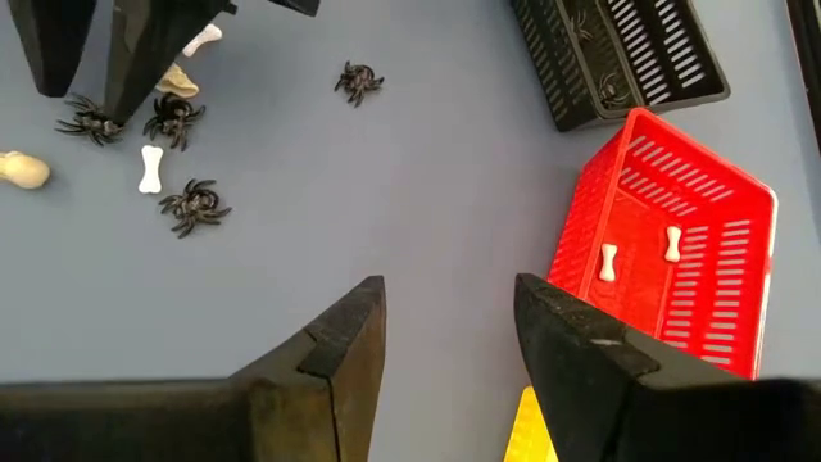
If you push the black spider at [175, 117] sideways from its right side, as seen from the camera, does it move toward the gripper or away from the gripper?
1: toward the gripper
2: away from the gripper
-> 2
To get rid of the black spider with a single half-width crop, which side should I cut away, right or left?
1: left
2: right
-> 1
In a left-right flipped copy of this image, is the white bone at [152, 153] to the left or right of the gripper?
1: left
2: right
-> 2
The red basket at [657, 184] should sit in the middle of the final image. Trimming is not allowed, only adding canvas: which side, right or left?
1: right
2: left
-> 1
